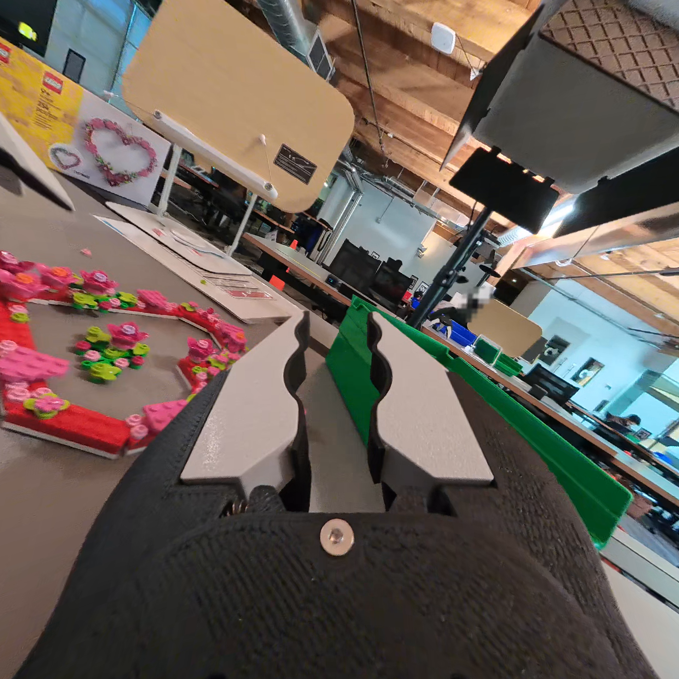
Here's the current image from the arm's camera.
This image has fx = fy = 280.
Operator: Judge whether the spot at (487,14) lies more than 470 centimetres away from the camera.
Robot: no
Operator: How long would a straight line from the spot at (410,117) to the spot at (487,14) be? No need to be exact. Say it as you would aloud.
Robot: two hundred fifty-five centimetres
Operator: Is the spot at (410,117) nearer to the camera than the spot at (667,250), or the other way round?
Robot: the spot at (667,250)
Operator: Depth comparison between the spot at (109,254) and the spot at (548,225): which is farther?
Robot: the spot at (548,225)
